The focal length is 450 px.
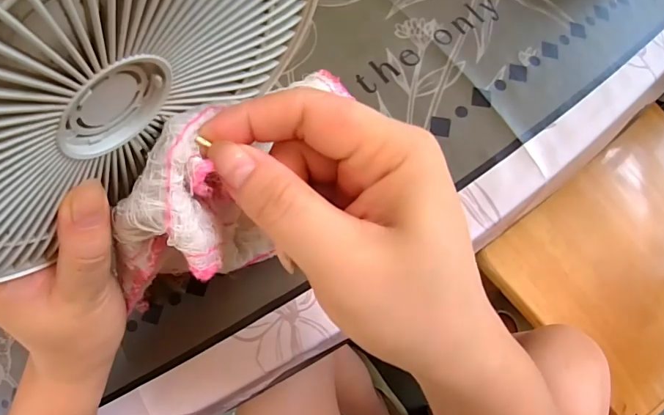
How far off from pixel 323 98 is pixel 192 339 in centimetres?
18.1

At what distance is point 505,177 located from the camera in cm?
25.3

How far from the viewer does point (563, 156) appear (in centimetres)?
25.4

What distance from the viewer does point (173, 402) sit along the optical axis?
0.249m

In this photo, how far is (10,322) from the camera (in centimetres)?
14.4

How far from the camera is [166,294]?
26.4 cm

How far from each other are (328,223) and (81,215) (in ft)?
0.269

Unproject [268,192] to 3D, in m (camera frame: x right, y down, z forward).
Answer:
(-0.020, -0.005, 0.142)

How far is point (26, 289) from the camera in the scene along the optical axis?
14.6 cm

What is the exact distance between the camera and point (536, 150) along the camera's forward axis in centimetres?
25.6

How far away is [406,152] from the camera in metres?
0.141

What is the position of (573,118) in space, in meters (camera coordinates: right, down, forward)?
(0.160, -0.058, 0.256)

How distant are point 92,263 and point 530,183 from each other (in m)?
0.235

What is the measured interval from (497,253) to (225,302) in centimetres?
43.1

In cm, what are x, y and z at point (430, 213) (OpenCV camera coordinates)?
(3.1, 0.1, 13.8)

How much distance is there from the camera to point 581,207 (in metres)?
0.571
